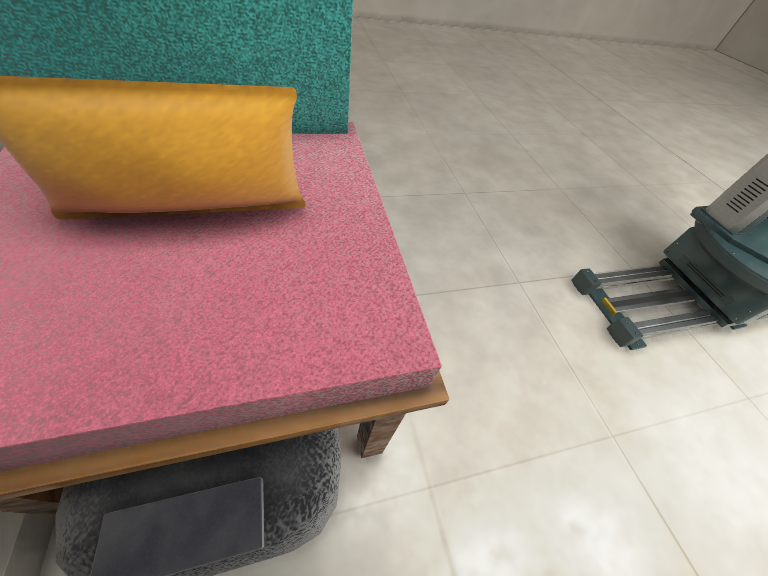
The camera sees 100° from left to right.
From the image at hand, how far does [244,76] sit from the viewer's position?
1.673 ft

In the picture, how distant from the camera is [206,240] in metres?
0.414

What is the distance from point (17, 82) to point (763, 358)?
5.813 ft

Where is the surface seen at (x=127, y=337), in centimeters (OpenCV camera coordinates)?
(-25.8, 5.0, 32.3)

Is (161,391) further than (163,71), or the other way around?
(163,71)

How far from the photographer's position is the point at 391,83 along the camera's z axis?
2.021 meters

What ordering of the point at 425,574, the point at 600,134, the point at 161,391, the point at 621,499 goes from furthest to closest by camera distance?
1. the point at 600,134
2. the point at 621,499
3. the point at 425,574
4. the point at 161,391

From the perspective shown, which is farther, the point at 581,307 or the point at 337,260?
the point at 581,307

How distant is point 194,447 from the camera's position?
1.063 feet

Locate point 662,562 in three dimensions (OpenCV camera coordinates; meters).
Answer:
(0.578, 0.569, 0.667)

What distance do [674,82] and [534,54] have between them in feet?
4.154

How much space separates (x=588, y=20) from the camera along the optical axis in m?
3.306

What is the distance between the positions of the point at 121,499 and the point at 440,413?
24.79 inches

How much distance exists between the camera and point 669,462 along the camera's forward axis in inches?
31.27

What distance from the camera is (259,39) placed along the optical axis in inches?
18.82

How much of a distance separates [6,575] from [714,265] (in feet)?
5.925

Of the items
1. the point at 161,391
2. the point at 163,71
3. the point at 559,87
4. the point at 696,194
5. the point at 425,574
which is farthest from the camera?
the point at 559,87

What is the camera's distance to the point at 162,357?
31.5 cm

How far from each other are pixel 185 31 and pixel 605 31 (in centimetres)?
463.9

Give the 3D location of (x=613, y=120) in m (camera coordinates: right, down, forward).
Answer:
(1.509, -1.101, 2.113)

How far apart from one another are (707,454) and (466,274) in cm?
77.0

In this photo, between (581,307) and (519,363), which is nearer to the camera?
(519,363)

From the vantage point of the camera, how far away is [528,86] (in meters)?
2.303
